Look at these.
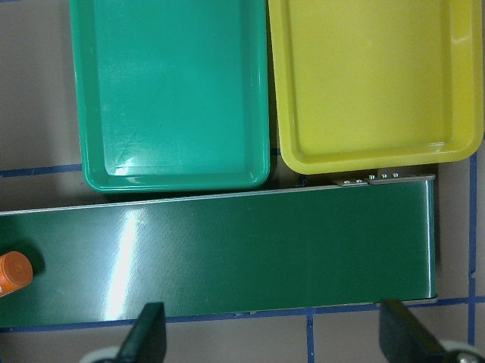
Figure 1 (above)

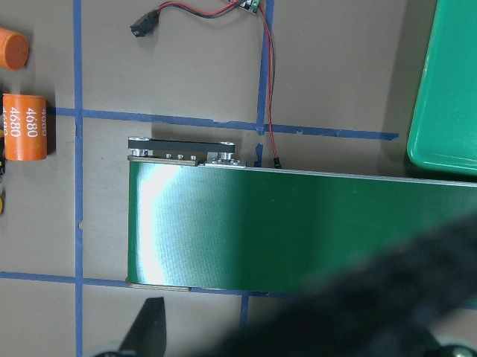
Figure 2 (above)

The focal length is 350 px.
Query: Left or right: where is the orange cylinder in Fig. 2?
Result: left
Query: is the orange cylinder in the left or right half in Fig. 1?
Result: left
